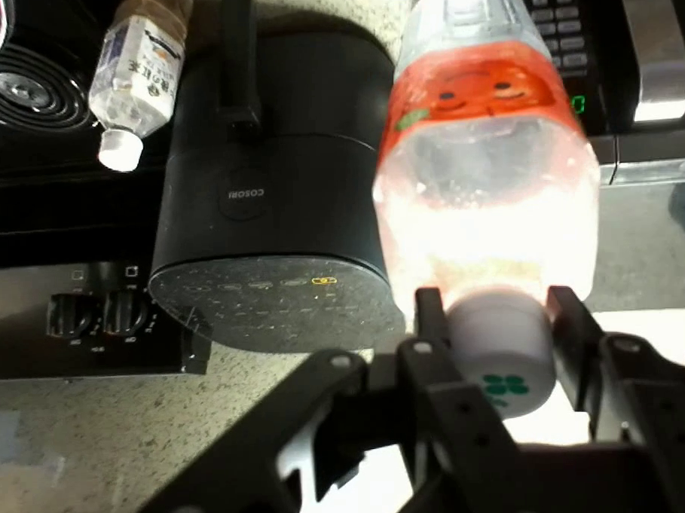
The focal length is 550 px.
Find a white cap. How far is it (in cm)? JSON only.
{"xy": [120, 145], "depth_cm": 47.4}
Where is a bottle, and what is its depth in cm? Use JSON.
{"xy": [141, 56], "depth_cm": 48.8}
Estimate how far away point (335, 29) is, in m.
0.61
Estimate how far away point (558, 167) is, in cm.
16.6
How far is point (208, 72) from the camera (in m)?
0.58
